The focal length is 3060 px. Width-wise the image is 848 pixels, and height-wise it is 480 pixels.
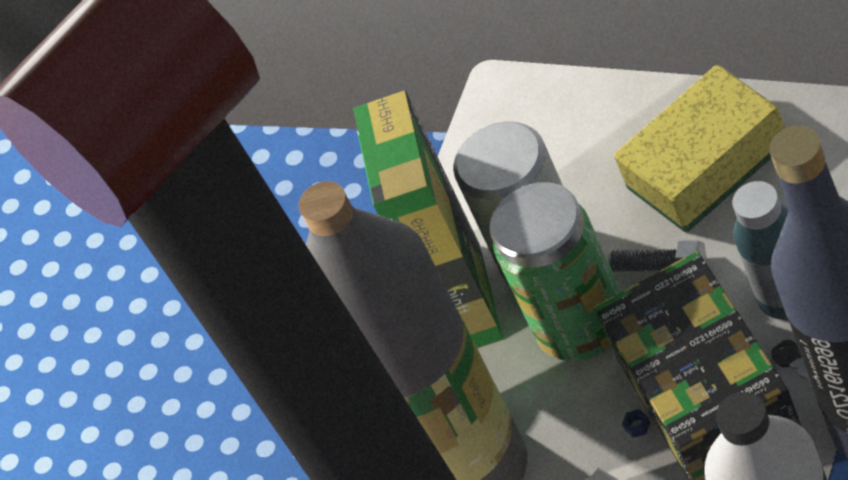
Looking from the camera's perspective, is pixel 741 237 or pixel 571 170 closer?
pixel 741 237

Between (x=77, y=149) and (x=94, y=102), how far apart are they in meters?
0.024

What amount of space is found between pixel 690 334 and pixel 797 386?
0.091 meters

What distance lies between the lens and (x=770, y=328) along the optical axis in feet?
6.863

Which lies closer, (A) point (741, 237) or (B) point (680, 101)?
(A) point (741, 237)

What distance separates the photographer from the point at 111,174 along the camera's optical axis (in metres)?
1.419

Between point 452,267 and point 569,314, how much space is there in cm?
8.6

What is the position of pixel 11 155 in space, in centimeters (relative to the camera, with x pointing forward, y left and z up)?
(240.5, 32.4, 6.6)

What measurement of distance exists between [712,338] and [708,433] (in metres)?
0.073

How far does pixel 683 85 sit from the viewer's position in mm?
2242

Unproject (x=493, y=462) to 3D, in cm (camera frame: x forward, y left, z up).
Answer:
(203.9, -4.6, -14.8)

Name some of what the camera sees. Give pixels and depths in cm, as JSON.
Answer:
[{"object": "sponge", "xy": [700, 148], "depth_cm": 215.0}, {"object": "jar", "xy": [554, 268], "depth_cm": 203.6}]

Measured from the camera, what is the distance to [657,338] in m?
2.028

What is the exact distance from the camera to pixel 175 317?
225.7cm

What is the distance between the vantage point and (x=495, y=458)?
203.9cm

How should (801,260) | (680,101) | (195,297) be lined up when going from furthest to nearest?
(680,101) → (801,260) → (195,297)

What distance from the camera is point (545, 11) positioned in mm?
2546

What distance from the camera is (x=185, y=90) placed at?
1433 mm
